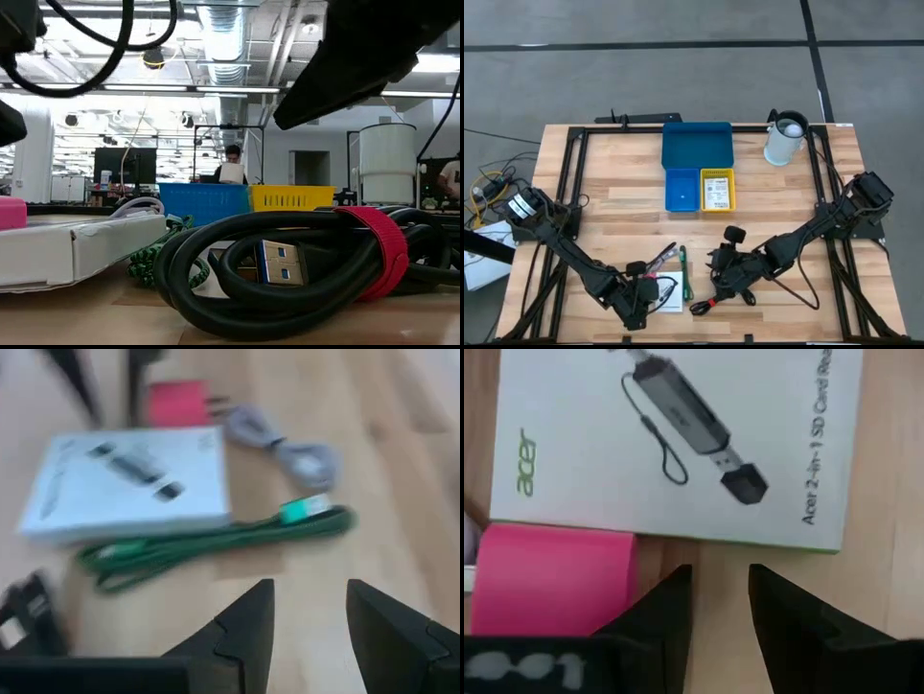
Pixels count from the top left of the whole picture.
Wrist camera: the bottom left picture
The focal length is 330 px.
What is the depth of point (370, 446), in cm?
27.2
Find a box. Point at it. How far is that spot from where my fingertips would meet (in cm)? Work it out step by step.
Where the fingertips would meet: at (311, 590), depth ~ 10.9 cm
Box: at (127, 486), depth ~ 20.8 cm
Forward = object depth - fingertip depth = 20.8 - 10.9 = 9.9 cm
Right of the fingertips ~ -10.7 cm
Down from the fingertips ~ -4.9 cm
Total distance = sqrt(forward**2 + right**2 + down**2) = sqrt(9.9**2 + (-10.7)**2 + (-4.9)**2) = 15.4 cm
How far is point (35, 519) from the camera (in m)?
0.190
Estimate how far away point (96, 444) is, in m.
0.227
